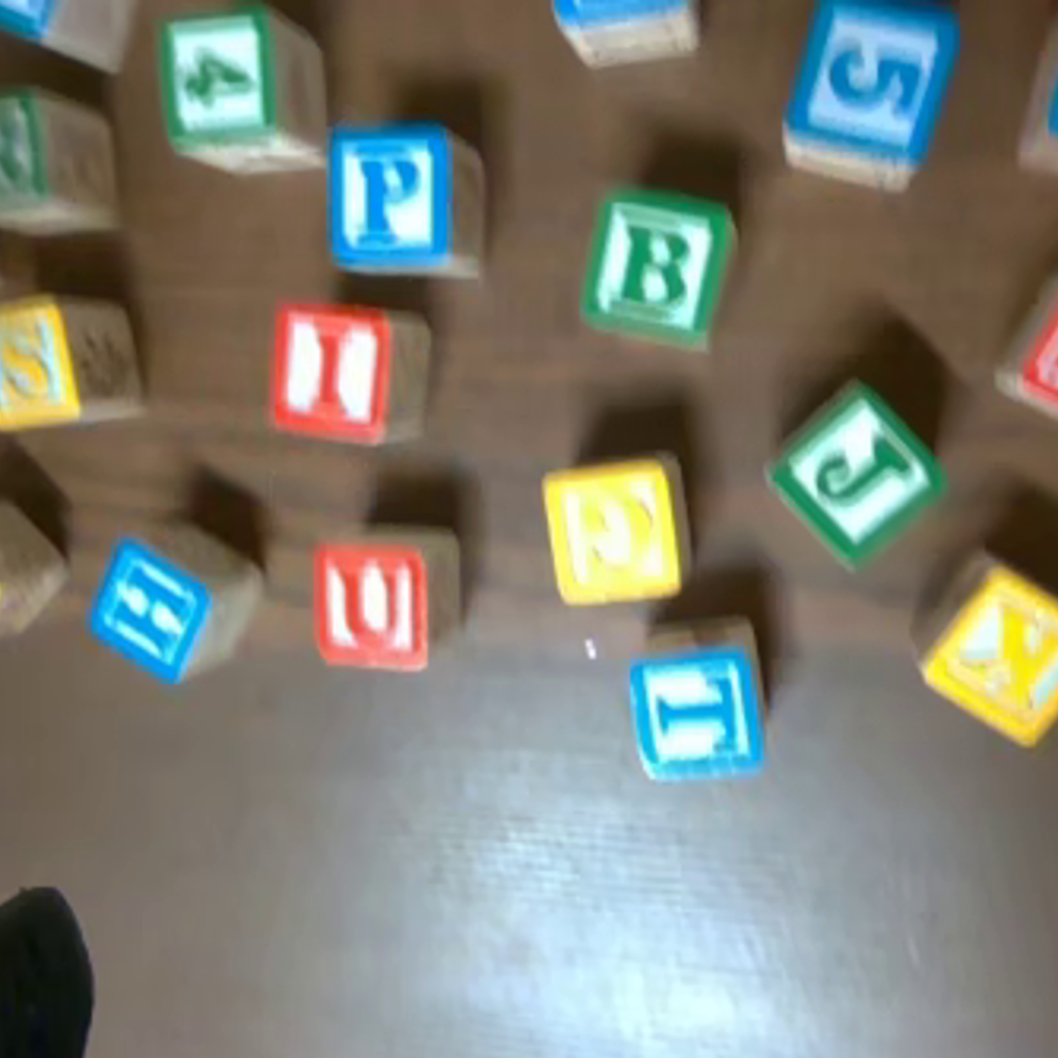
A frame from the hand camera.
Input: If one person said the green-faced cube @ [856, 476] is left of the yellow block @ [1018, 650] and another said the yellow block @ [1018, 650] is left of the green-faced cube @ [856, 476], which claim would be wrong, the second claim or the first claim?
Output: the second claim
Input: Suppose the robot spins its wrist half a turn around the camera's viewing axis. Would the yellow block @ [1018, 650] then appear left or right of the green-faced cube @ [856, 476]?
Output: left
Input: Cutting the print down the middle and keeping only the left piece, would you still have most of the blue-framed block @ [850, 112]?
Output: no
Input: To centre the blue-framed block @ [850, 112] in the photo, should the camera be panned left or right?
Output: right
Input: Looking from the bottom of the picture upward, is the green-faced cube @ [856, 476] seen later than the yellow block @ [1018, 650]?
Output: yes
